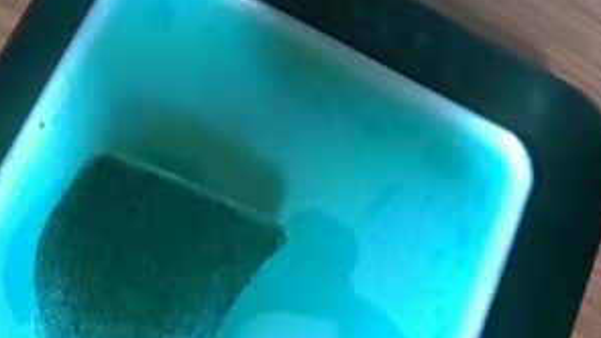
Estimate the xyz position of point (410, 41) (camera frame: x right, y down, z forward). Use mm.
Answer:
(36, -43, 229)

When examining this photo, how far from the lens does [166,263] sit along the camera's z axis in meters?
0.184

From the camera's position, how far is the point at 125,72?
0.716 ft

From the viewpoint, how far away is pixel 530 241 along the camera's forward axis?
0.247 m

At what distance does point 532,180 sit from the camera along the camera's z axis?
0.827ft

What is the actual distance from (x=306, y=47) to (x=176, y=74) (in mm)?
48

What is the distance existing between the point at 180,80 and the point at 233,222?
6.0cm

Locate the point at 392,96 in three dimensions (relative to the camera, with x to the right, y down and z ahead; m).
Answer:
(0.032, -0.026, 0.243)

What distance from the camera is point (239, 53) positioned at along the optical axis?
0.754ft

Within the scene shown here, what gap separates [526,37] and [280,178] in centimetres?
11.9

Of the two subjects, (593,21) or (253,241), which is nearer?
(253,241)

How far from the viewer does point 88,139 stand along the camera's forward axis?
0.695 feet

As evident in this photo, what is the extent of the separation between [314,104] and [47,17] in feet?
0.312

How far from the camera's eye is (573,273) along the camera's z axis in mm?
225

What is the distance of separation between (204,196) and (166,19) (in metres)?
0.072

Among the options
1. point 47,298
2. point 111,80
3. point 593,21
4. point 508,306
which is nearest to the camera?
point 47,298

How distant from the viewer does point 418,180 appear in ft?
0.794

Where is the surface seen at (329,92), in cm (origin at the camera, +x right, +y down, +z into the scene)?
(0.9, -2.7, 23.7)

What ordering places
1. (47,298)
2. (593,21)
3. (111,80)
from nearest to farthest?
1. (47,298)
2. (111,80)
3. (593,21)

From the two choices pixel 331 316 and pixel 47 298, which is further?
pixel 331 316

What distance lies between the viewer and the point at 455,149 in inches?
9.74

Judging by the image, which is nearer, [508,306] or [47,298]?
[47,298]

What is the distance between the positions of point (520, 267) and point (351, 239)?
0.063 metres
